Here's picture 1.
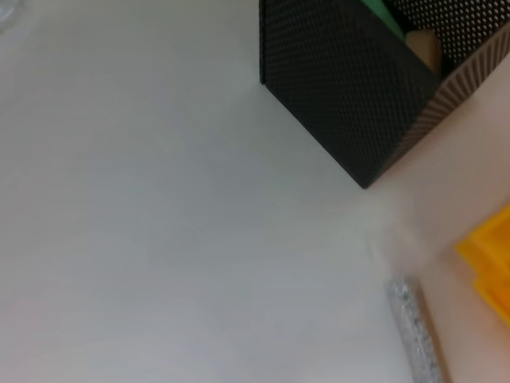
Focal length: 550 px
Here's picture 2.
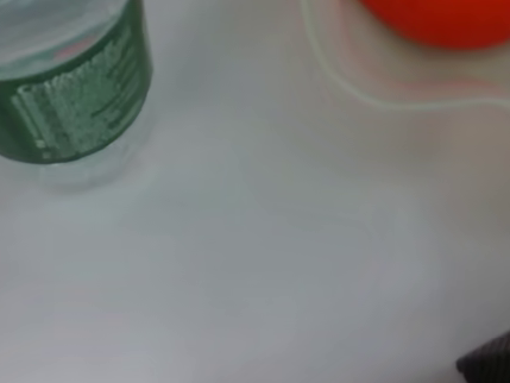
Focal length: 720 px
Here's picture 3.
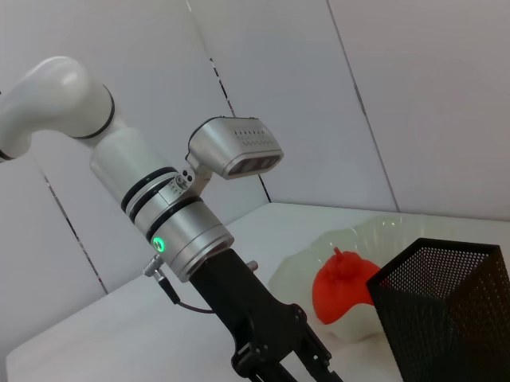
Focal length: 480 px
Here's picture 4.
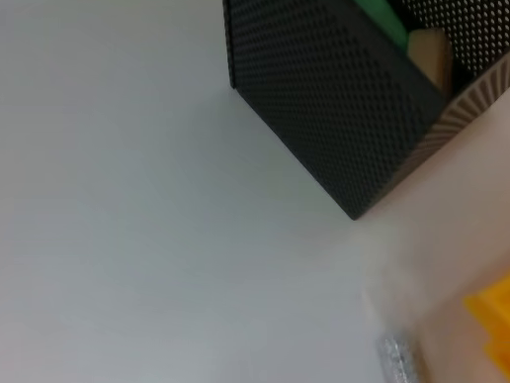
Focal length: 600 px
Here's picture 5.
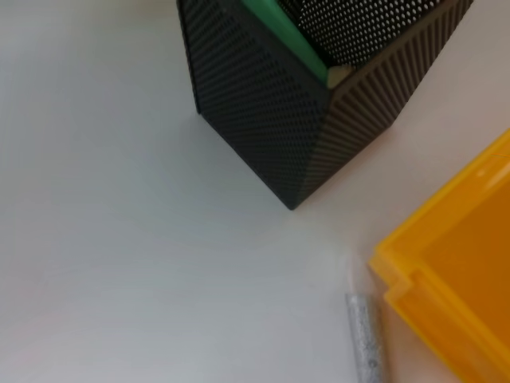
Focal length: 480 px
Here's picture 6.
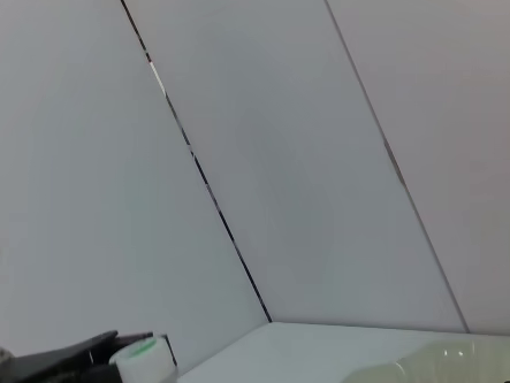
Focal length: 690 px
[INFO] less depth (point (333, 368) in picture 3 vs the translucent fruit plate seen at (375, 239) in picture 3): Point (333, 368) in picture 3
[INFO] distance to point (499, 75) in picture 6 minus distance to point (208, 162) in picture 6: -45 cm
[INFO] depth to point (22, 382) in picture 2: 21 cm
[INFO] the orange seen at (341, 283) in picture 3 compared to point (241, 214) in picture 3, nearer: The orange seen at (341, 283) in picture 3
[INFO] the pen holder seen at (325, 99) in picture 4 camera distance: 16 cm
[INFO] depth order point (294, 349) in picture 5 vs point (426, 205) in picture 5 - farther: Point (294, 349) in picture 5
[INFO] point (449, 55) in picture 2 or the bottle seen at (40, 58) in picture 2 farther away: Point (449, 55) in picture 2
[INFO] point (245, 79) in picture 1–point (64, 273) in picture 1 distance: 12 cm
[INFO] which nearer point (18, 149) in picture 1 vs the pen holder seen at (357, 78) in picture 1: The pen holder seen at (357, 78) in picture 1
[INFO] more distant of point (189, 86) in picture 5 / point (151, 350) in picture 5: Point (189, 86) in picture 5
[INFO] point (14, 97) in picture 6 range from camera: 93 cm
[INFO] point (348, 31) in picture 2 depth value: 26 cm
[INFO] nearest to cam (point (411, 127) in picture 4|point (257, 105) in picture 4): Point (411, 127) in picture 4
